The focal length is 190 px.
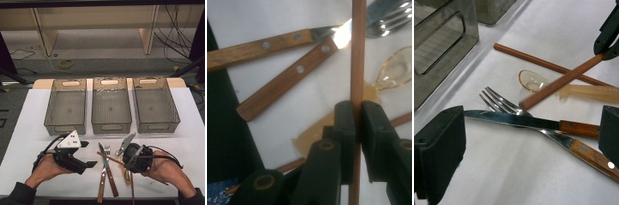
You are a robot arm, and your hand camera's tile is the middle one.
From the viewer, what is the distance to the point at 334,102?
0.163 meters

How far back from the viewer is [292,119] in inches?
6.53

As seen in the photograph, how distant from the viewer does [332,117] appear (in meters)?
0.147

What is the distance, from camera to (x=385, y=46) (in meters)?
0.160

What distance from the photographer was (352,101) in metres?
0.087

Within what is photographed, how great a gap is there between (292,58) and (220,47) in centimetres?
6.3

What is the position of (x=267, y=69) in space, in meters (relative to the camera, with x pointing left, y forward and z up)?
(0.036, 0.170, 0.029)

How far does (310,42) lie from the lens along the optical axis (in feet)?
0.513

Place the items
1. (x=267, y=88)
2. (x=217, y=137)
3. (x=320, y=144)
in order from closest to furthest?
(x=320, y=144), (x=267, y=88), (x=217, y=137)

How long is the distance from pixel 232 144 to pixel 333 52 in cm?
12.2

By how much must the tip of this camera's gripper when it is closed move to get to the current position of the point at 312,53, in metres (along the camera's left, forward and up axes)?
(0.024, 0.044, 0.047)

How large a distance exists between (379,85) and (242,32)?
0.129m

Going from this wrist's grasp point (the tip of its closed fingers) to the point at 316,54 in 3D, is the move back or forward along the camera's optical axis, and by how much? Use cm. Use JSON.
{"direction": "forward", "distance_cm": 4.4}

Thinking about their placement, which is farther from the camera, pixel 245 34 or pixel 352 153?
pixel 245 34

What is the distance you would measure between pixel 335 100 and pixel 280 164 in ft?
0.239

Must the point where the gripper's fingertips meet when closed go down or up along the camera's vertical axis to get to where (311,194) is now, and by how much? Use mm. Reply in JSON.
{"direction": "down", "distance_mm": 17}

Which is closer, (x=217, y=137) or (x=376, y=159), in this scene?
(x=376, y=159)

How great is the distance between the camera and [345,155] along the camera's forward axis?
0.227 ft

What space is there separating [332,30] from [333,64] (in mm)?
29

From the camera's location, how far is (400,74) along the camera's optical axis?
157 millimetres

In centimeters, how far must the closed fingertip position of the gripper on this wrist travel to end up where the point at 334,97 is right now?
5.5

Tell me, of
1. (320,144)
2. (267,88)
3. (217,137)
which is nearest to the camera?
(320,144)

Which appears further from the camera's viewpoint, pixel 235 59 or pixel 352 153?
pixel 235 59

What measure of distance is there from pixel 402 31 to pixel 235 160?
7.64 inches

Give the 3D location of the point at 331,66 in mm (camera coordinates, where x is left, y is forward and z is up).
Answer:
(-20, 164, 32)

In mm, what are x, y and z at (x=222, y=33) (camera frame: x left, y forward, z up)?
(75, 177, 61)

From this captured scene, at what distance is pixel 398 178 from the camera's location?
0.193 feet
